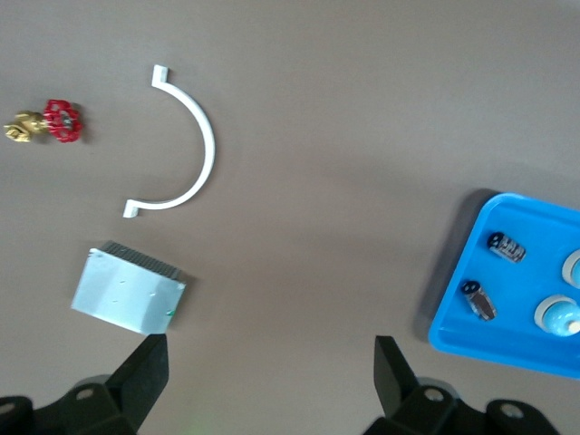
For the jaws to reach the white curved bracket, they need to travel 15 cm to the left, 22 cm up and 27 cm forward.
